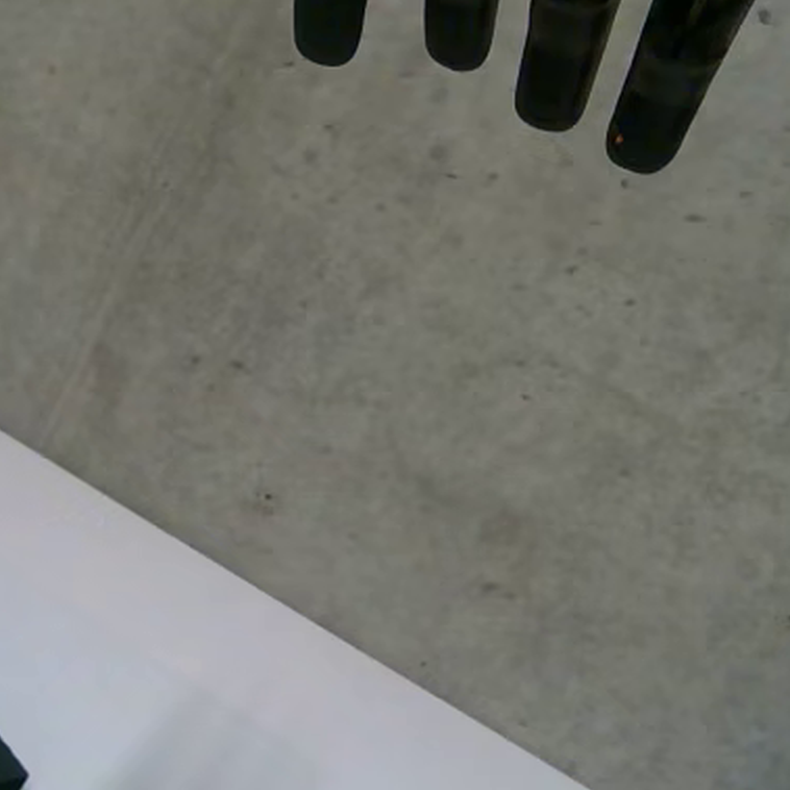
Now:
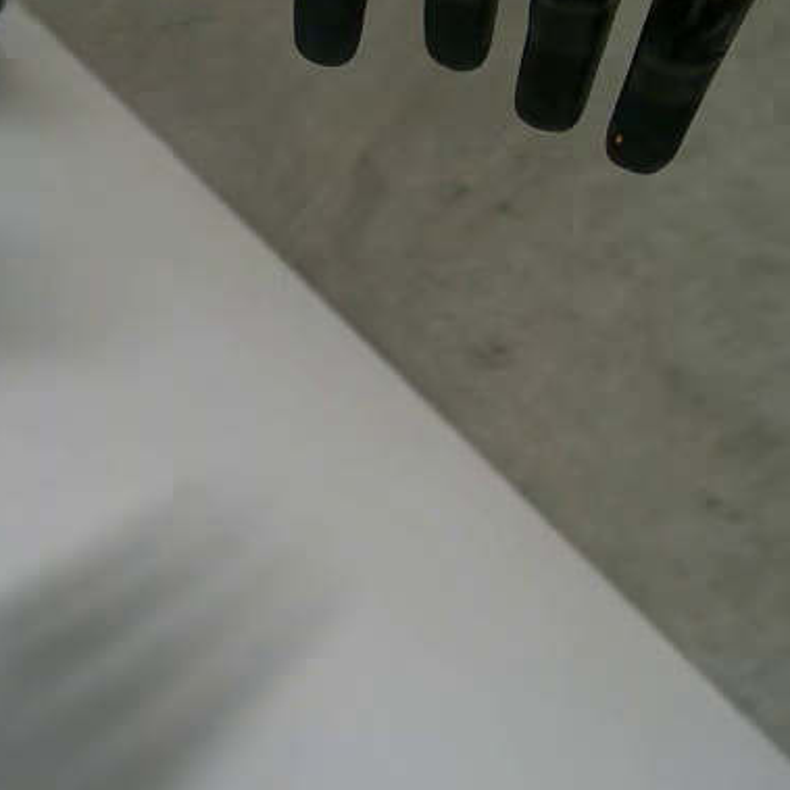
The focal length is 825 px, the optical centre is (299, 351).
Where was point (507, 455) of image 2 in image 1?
[302, 593]
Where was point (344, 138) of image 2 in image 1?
[78, 330]
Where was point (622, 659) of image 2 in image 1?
[445, 766]
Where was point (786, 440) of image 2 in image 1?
[530, 516]
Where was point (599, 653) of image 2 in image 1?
[421, 768]
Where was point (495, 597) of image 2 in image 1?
[306, 749]
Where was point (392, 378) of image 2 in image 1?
[176, 548]
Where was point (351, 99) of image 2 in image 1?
[75, 293]
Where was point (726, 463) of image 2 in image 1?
[489, 550]
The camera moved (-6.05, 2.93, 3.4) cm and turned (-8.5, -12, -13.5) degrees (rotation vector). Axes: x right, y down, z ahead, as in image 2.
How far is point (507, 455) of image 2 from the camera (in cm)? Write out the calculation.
Match in image 1: (302, 593)
Lens distortion: small
Corrected for the turn = (302, 593) rotated by (8.5, 12, 13.5) degrees = (431, 483)
Disparity in x = 431 - 507 = -76 px
Pixels from centre = 431 - 299 = 132 px
Depth = (focal length * move right - pixels from centre * move ahead) / disparity = (825 * (-6.05) - 132 * 3.4) / (-76) = (-4991.25 - 448.8) / (-76) = -5440.05 / (-76) = 71.6 cm
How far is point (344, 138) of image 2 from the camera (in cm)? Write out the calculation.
Match in image 1: (78, 330)
Lens distortion: small
Corrected for the turn = (78, 330) rotated by (8.5, 12, 13.5) degrees = (277, 179)
Disparity in x = 277 - 344 = -67 px
Pixels from centre = 277 - 299 = -22 px
Depth = (focal length * move right - pixels from centre * move ahead) / disparity = (825 * (-6.05) - (-22) * 3.4) / (-67) = (-4991.25 - (-74.8)) / (-67) = -4916.45 / (-67) = 73.4 cm
